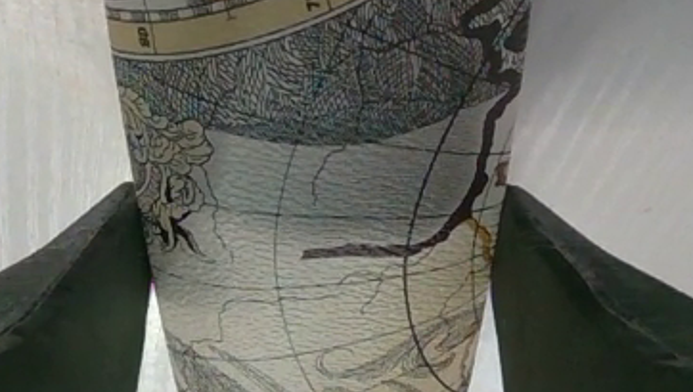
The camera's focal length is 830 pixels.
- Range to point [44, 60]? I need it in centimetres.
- 15.5 cm
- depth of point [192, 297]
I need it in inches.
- 3.7 in
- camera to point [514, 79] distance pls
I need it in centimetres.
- 11.7 cm
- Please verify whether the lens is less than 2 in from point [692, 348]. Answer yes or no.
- No
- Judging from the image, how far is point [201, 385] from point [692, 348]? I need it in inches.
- 2.1 in
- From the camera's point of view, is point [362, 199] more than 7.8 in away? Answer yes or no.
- No
